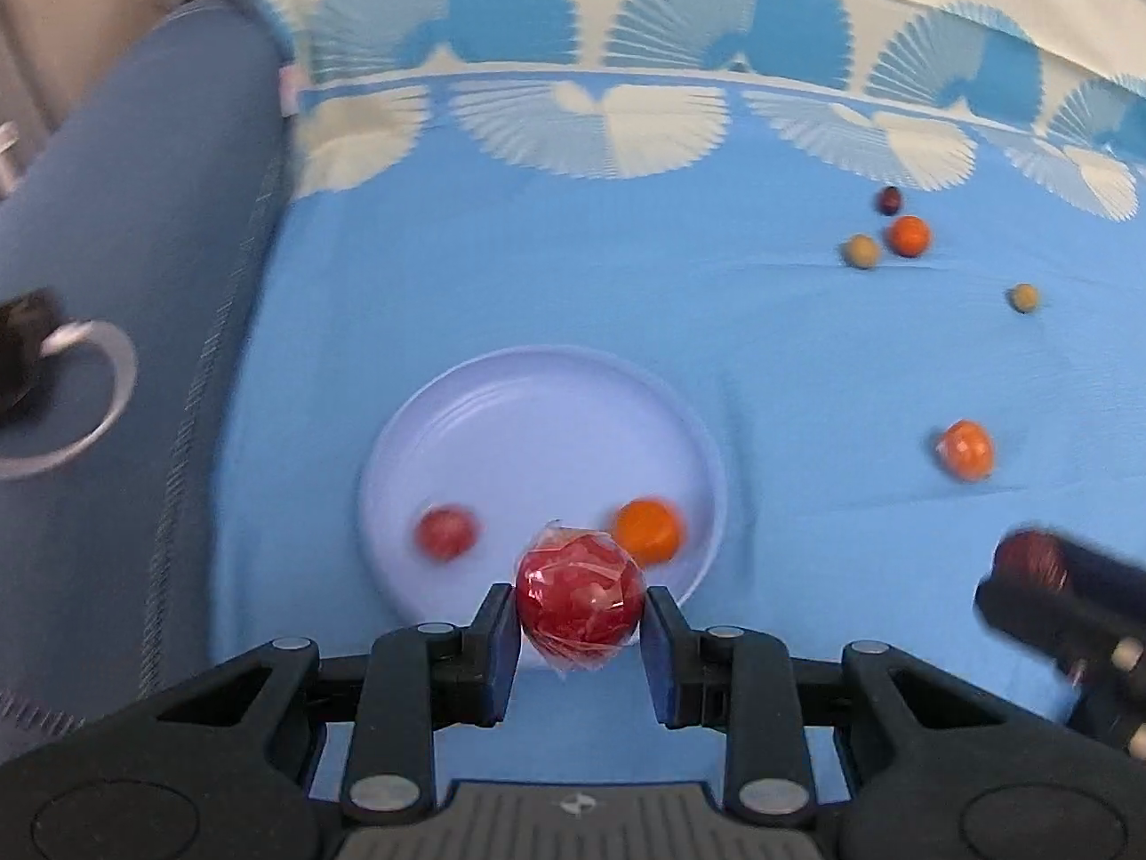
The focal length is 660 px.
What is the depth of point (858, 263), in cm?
48.5
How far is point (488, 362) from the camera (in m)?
0.402
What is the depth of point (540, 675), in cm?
32.2
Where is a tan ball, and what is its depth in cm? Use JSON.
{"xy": [861, 252], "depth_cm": 47.9}
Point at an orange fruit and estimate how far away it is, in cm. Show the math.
Pixel: (648, 529)
Opposite edges: (627, 504), (675, 555)
Size in the image = sqrt((675 - 627)^2 + (555 - 504)^2) = 70 px
True size ≈ 3.7 cm
Distance = focal length * true size / size in the image = 660 * 3.7 / 70 = 34.9 cm
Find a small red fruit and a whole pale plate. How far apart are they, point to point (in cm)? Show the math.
Small red fruit: at (445, 532), depth ≈ 34.0 cm
Whole pale plate: at (515, 416), depth ≈ 40.1 cm
Offset across the image ≈ 7.0 cm
Depth offset = 40.1 - 34.0 = 6.1 cm
Distance = sqrt(offset across the image^2 + depth offset^2) = sqrt(7.0^2 + 6.1^2) = 9.3 cm
